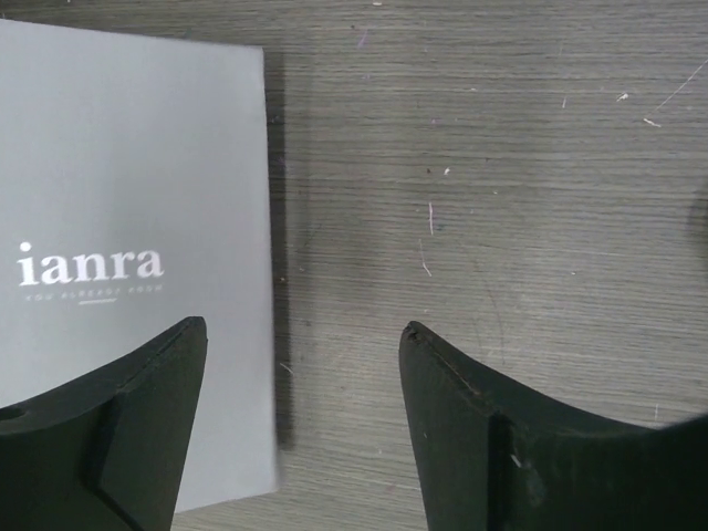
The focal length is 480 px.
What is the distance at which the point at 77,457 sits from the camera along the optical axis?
6.6 cm

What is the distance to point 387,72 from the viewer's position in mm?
247

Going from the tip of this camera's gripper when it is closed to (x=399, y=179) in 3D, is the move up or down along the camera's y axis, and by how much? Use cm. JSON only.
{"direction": "up", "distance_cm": 6.4}

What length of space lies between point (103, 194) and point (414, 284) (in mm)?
158

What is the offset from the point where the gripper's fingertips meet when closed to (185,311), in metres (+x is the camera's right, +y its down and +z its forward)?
(-0.063, 0.002, 0.072)

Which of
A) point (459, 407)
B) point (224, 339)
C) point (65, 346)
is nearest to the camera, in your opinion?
point (459, 407)

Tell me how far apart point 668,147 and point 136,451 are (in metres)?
0.260

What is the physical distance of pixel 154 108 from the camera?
0.678 ft

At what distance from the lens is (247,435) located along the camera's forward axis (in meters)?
0.237

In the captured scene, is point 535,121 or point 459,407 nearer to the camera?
point 459,407

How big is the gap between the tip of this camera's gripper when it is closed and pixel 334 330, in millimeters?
118

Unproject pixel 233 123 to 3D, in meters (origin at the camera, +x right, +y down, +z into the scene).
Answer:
(-0.057, -0.068, 0.225)

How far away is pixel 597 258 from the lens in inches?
9.80

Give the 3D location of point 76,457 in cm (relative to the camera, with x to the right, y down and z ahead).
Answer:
(-4.1, 2.8, 6.6)

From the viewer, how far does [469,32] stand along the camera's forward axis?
0.241m

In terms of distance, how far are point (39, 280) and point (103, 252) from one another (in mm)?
28

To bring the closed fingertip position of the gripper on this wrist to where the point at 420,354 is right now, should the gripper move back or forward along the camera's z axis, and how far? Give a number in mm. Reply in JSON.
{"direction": "back", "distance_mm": 26}

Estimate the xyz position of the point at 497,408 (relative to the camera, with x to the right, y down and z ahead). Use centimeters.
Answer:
(2.4, 2.4, 8.2)

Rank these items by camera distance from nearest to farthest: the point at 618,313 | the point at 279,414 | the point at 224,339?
the point at 224,339
the point at 618,313
the point at 279,414

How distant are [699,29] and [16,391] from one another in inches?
13.47

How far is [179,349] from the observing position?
0.119 meters

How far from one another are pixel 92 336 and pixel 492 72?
227 millimetres

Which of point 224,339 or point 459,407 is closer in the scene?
point 459,407

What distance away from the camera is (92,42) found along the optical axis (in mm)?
191

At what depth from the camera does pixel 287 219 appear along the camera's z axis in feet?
0.852

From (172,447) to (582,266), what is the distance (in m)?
0.214
